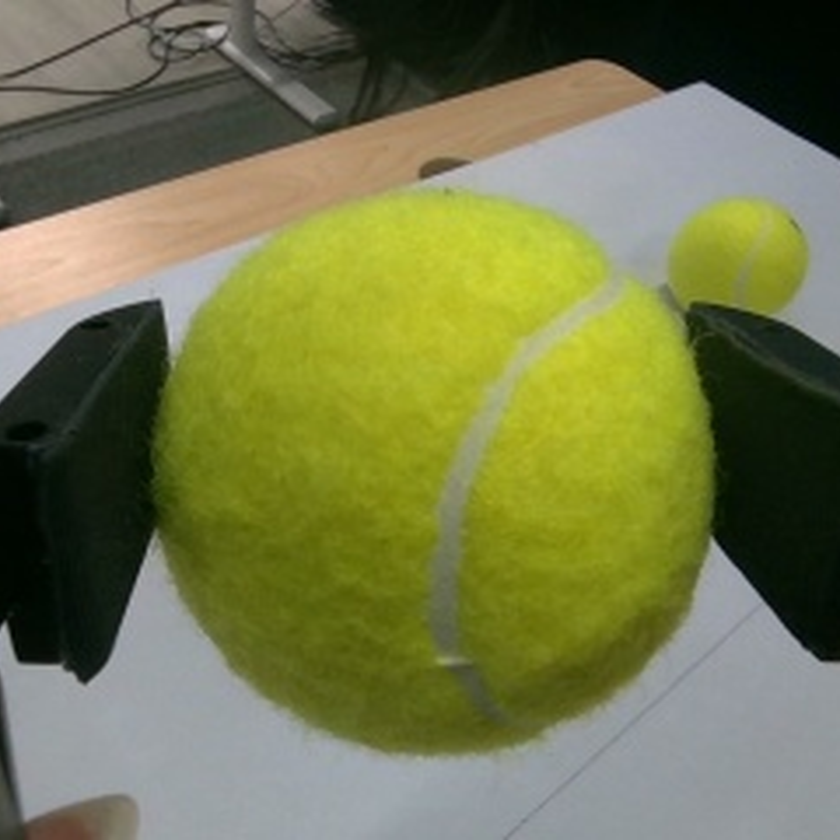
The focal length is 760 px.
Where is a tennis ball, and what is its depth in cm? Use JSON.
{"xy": [432, 449], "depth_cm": 6.0}
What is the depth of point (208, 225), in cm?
46.2
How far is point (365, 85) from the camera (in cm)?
200.5
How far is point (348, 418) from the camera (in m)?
0.061
